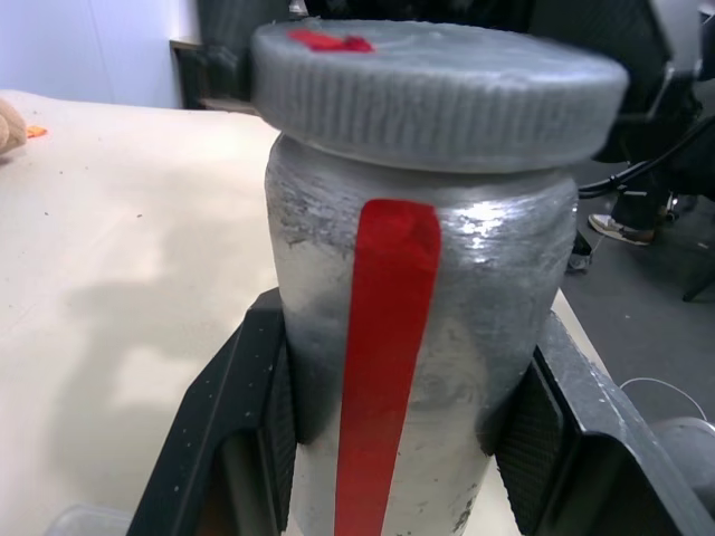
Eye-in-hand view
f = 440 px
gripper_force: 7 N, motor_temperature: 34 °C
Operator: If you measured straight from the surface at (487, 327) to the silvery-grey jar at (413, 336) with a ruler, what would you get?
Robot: 1.0 cm
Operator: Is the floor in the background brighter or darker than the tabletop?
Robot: The floor is darker than the tabletop.
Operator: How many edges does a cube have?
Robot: A cube has 12 edges.
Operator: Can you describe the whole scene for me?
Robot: A silvery jar with a ribbed screw lid and a red stripe down its side sits between two dark gripper fingers. Behind it is a pale tabletop, with a grey floor and someone's shoe visible to the right.
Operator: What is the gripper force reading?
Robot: The gripper force reading is 7 N.
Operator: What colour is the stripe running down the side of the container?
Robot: Red
